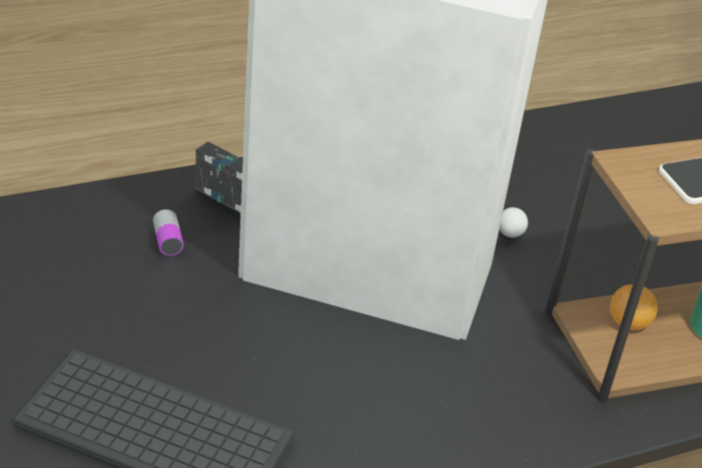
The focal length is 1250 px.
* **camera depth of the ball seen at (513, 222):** 1.8 meters
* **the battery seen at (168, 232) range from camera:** 1.7 meters
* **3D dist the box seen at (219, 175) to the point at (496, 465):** 0.6 meters
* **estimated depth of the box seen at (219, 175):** 1.8 meters
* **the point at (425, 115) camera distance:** 1.4 meters
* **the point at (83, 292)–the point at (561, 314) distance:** 0.6 meters
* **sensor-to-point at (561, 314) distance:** 1.7 meters
